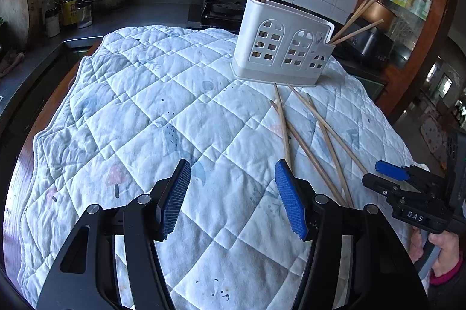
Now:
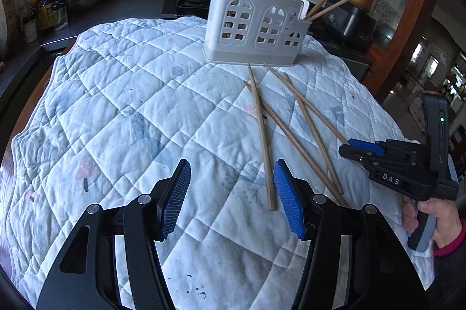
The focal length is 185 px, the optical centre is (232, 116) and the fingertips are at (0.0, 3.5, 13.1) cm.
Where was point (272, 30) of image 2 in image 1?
[300, 52]
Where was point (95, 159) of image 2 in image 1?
[126, 167]
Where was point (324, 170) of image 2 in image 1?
[339, 190]
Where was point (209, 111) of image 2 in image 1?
[239, 129]
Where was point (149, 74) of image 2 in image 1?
[179, 86]
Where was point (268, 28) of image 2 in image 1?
[296, 50]
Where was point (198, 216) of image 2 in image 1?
[227, 227]
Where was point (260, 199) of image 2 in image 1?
[282, 213]
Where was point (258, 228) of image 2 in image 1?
[279, 239]
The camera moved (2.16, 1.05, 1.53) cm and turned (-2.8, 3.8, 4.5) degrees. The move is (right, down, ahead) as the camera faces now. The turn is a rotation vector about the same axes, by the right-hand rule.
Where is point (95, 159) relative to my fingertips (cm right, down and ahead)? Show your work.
In image 1: (126, 167)
Lens distortion: too large to triangulate
Depth by eye ~ 14.6 cm
Right of the camera ~ -14.0 cm
Down from the camera ~ 4.4 cm
From the fingertips = (right, down, depth) - fingertips = (-14.0, 4.4, 14.6) - (0.0, 3.5, 13.1) = (-14.0, 0.9, 1.5) cm
Would closing now pinch that exact spot? no
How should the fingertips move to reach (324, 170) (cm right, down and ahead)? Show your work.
In image 1: (339, 190)
Lens distortion: too large to triangulate
Depth by eye ~ 19.5 cm
Right of the camera ~ 10.9 cm
Down from the camera ~ 6.5 cm
From the fingertips = (right, down, depth) - fingertips = (10.9, 6.5, 19.5) - (0.0, 3.5, 13.1) = (10.9, 3.0, 6.4) cm
Would closing now pinch that exact spot? no
